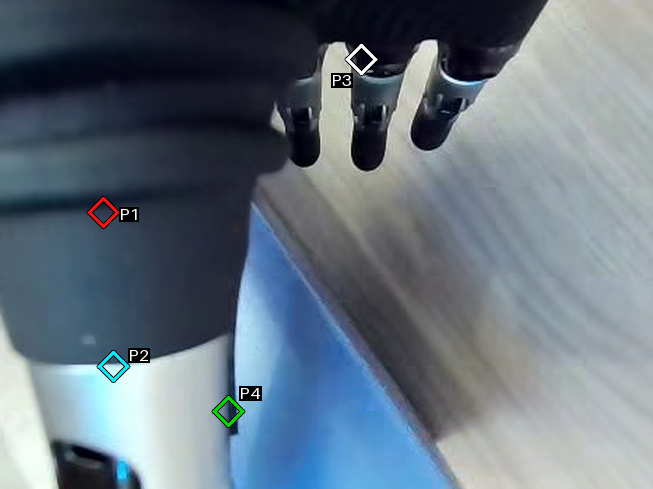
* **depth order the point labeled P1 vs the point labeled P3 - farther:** The point labeled P3.
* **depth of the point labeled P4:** 5.9 centimeters.
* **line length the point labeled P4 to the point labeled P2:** 2.0 centimeters.
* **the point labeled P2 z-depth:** 4.6 centimeters.
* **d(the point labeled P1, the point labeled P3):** 10.1 centimeters.
